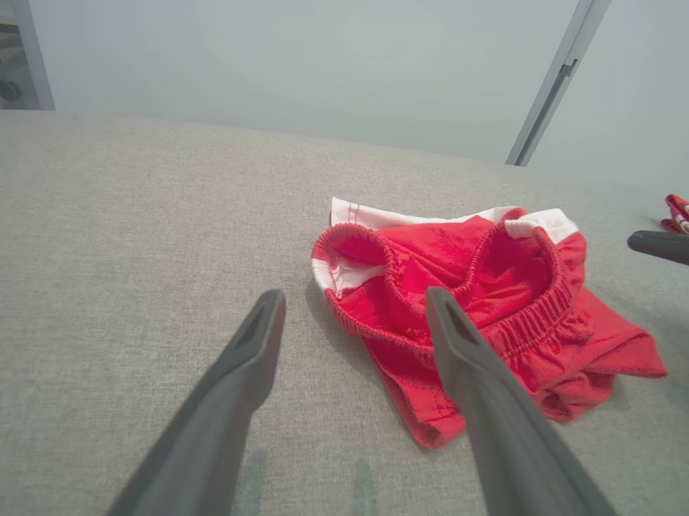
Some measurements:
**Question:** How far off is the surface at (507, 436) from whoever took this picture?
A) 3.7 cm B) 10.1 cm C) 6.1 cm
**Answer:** C

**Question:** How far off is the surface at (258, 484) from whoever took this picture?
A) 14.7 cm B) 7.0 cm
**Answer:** A

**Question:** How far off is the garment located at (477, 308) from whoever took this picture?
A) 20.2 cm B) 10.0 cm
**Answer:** A

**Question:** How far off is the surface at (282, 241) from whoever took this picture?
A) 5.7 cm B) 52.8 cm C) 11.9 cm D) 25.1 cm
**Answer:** D

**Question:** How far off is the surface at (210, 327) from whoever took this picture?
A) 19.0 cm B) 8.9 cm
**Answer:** A

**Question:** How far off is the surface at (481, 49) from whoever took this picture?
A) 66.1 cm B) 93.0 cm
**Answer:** A

